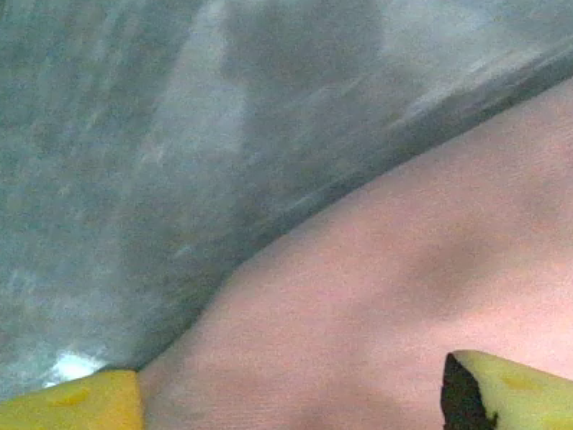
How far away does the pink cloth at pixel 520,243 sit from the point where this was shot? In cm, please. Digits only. 11
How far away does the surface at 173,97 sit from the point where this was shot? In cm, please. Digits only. 11
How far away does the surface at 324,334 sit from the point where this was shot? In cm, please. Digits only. 12
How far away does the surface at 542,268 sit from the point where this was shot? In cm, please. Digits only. 12
